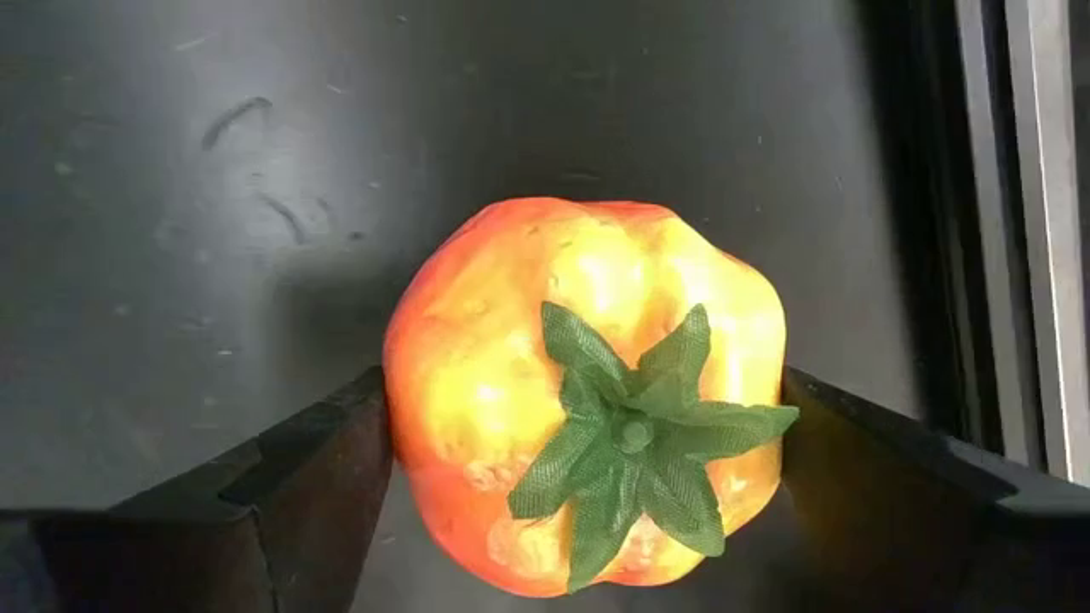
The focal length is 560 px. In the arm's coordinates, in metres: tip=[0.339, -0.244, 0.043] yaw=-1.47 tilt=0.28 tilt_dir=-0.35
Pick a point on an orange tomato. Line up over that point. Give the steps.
Orange tomato: pixel (586, 392)
Spot straight below the gripper: (597, 400)
Gap right in the image ≈ -0.006 m
Gap up in the image ≈ 0.008 m
Image right, in the arm's axes = (cos(yaw), sin(yaw)) = (cos(-1.47), sin(-1.47)) = (0.101, -0.995)
Image up, in the arm's axes = (-sin(yaw), cos(yaw)) = (0.995, 0.101)
Move = gap right × image right + gap up × image up = -0.006 × (0.101, -0.995) + 0.008 × (0.995, 0.101) = (0.007, 0.007) m
New position = tip + move = (0.339, -0.244) + (0.007, 0.007) = (0.346, -0.237) m
Length of the move = √(0.007² + 0.007²) = 0.010 m
Lined up already (within 0.02 m)? 0.010 < 0.02, so yes
